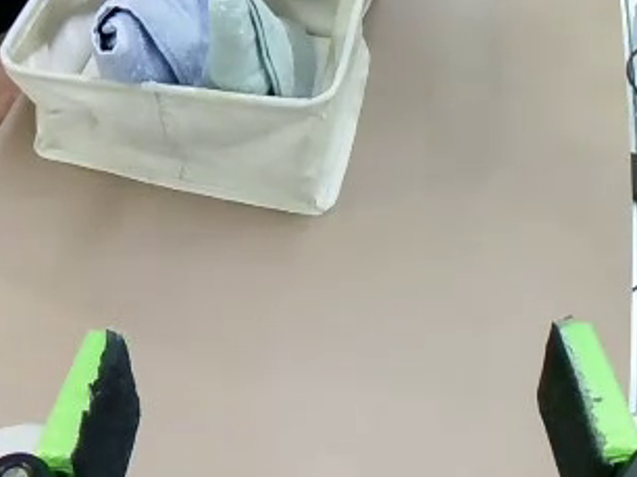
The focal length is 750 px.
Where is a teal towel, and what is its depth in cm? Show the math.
Location: (261, 55)
Endpoints: (260, 93), (264, 2)
Size in pixels = sqrt((264 - 260)^2 + (93 - 2)^2) = 91 px
Real size ≈ 6.9 cm
Depth = focal length * real size / size in pixels = 750 * 6.9 / 91 = 56.9 cm
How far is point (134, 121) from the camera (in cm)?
58.5
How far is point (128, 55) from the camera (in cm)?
56.1
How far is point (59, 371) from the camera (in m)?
0.535
